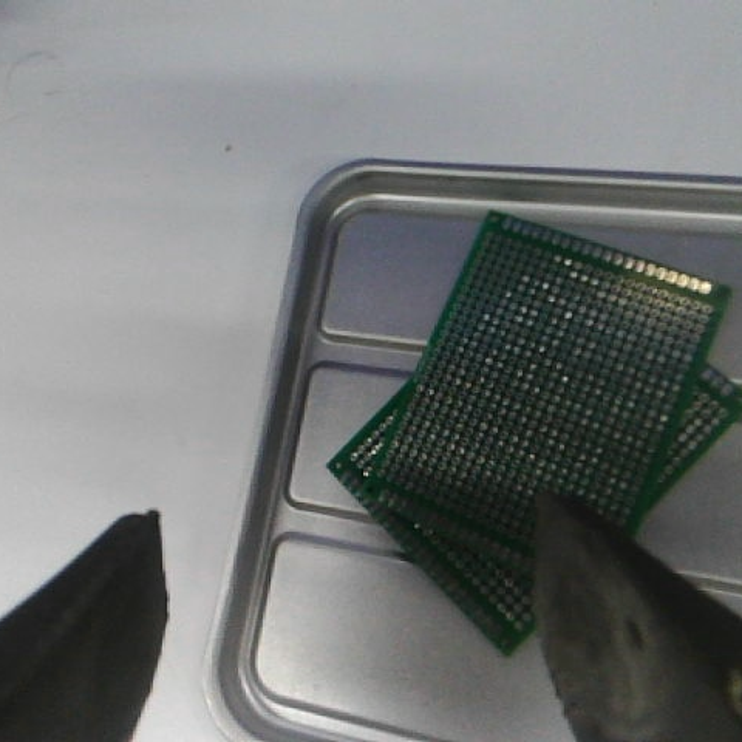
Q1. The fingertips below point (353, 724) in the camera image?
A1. No.

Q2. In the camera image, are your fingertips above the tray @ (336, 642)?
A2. Yes.

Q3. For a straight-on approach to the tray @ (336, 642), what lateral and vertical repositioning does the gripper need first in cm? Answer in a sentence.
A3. The lateral and vertical move bringing the gripper in line with the tray @ (336, 642) is 0.3 centimetres left and 5.7 centimetres down.

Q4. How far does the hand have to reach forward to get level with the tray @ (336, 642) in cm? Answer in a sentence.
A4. Only counting the approach direction, the tray @ (336, 642) is forward of the fingertip plane by 4.8 centimetres.

